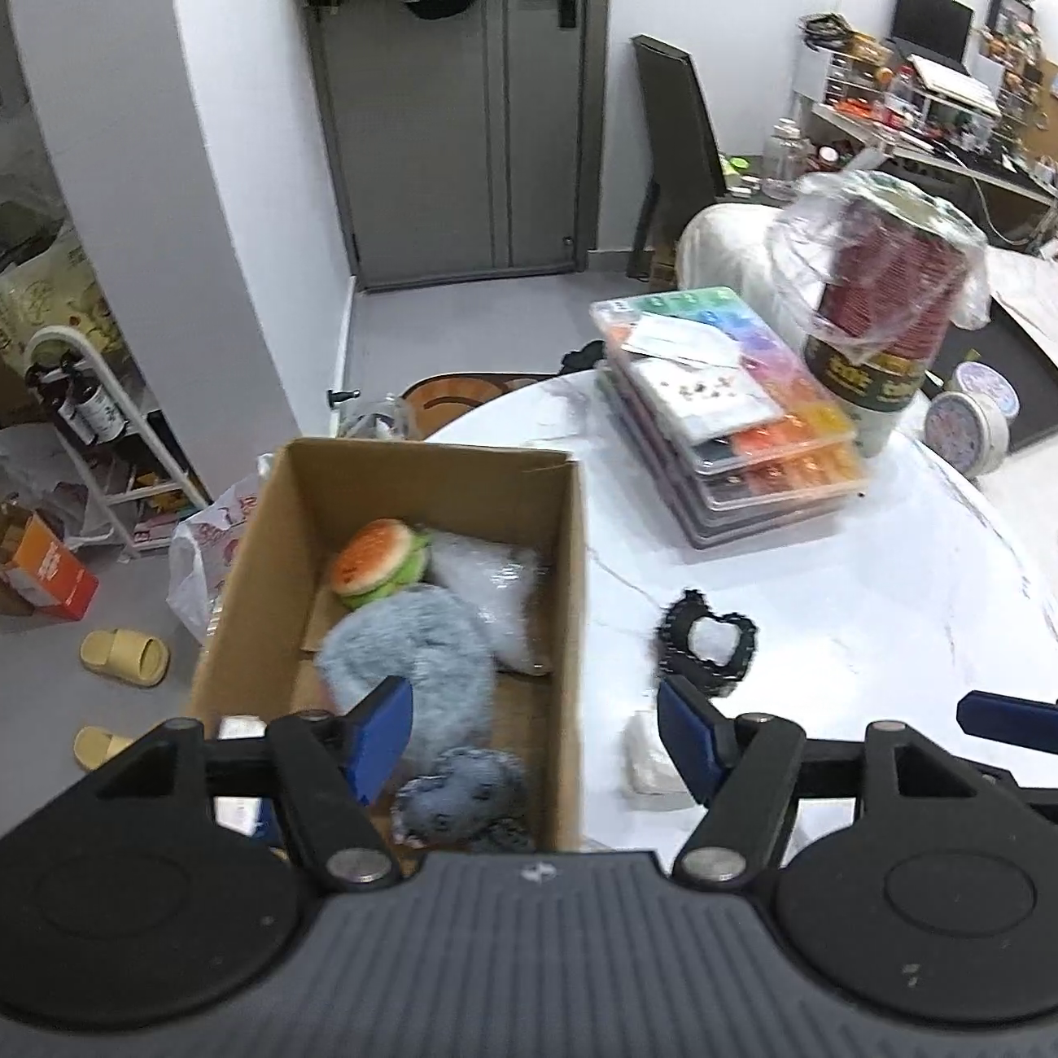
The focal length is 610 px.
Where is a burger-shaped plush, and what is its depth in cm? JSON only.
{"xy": [382, 560], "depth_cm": 31.0}
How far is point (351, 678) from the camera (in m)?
0.26
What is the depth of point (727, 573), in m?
0.37
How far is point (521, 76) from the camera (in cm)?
130.2
